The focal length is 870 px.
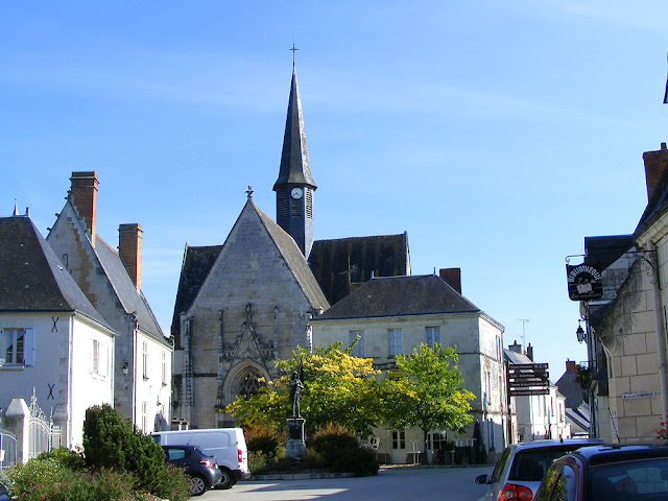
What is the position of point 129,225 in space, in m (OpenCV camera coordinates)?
(-8.09, -0.97, 34.34)

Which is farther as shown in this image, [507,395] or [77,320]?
[507,395]

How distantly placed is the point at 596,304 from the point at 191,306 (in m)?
22.5

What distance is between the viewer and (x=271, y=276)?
39.2m

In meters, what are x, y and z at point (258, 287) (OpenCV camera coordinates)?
(-3.44, 1.69, 39.41)

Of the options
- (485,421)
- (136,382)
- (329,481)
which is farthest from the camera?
(485,421)

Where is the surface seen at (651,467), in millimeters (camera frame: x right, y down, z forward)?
(1620, 1104, 4414)

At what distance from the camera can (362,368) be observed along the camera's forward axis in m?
32.2

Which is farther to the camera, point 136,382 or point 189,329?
point 189,329

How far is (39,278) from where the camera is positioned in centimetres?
2370

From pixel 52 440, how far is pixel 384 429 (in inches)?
638

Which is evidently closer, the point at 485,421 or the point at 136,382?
the point at 136,382

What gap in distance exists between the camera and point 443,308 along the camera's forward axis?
118 ft

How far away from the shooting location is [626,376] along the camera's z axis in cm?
1477

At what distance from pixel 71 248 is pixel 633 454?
92.5 ft

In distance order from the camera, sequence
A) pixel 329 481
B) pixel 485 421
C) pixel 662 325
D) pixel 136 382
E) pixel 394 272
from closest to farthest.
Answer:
pixel 662 325, pixel 329 481, pixel 136 382, pixel 485 421, pixel 394 272

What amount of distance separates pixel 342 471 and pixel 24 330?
9451 millimetres

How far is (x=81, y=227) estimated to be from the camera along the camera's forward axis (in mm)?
30562

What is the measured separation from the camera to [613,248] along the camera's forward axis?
22672 millimetres

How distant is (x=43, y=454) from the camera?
643 inches

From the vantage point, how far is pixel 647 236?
14289mm

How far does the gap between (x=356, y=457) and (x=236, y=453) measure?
490 cm

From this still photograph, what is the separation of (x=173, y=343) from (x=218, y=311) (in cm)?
291
